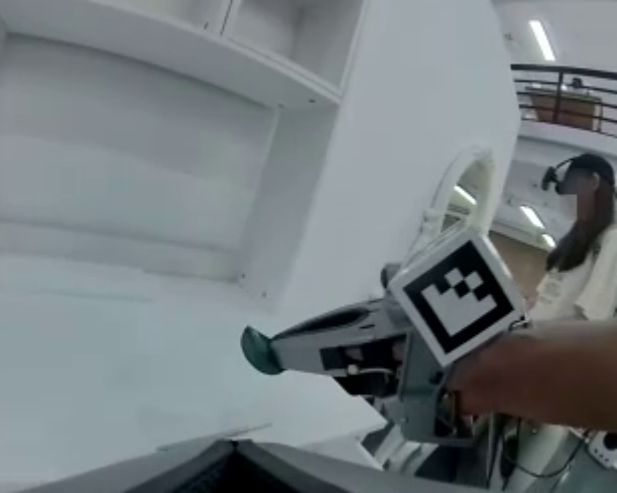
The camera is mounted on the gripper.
### Between pixel [309, 37] and pixel [153, 85], which is nearer the lens?
pixel [153, 85]

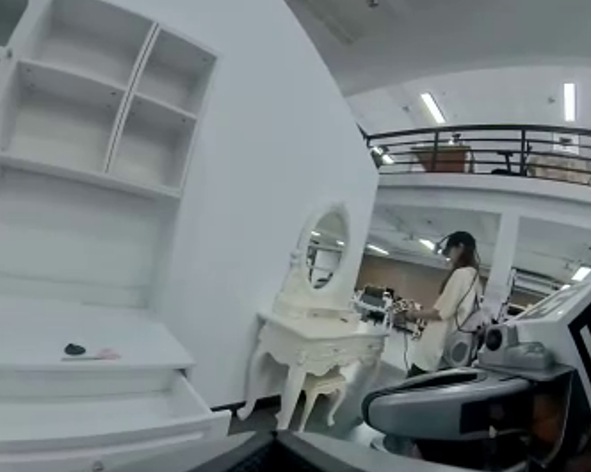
### Between pixel [461, 148] and pixel [337, 280], which is nearer the lens?
pixel [337, 280]

